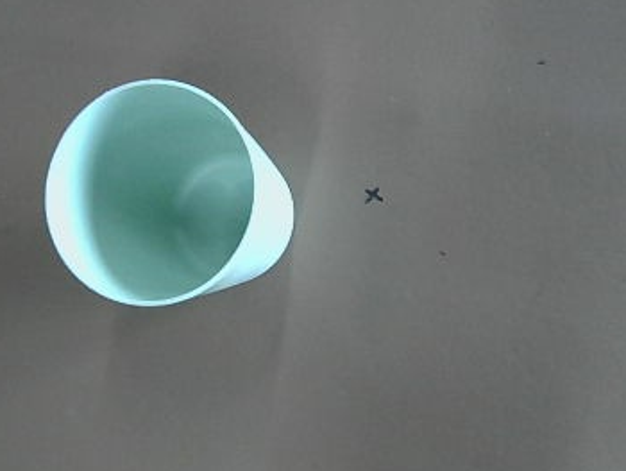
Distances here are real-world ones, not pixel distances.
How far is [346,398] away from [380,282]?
0.164 ft

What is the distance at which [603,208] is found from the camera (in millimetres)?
319

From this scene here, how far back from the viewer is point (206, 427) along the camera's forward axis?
352 millimetres

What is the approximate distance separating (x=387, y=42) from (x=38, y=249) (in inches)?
7.13

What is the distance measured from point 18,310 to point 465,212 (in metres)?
0.206

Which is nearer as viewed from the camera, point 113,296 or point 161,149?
point 113,296

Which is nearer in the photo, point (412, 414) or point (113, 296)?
point (113, 296)

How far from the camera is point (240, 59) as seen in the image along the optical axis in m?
0.361

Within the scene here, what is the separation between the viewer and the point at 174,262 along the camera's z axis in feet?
1.135

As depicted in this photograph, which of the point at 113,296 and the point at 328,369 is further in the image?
the point at 328,369

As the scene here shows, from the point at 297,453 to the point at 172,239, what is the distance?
0.105m

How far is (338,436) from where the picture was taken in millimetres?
337

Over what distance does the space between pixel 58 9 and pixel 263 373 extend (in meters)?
0.192

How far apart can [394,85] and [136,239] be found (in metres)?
0.122

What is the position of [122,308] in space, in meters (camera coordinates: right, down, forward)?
(-0.084, 0.032, 0.366)

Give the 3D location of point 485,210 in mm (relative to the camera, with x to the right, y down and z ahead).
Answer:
(69, -10, 330)

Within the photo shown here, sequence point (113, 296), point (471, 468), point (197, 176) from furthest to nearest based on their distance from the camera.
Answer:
point (197, 176) > point (471, 468) > point (113, 296)

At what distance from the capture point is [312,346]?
343 mm

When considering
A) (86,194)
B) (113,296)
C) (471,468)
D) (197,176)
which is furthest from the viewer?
(197,176)

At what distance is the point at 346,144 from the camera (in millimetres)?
346

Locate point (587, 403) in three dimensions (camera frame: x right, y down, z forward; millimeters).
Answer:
(105, 65, 314)

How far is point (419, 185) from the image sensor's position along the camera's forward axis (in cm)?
33.7

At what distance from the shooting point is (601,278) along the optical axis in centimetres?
31.7
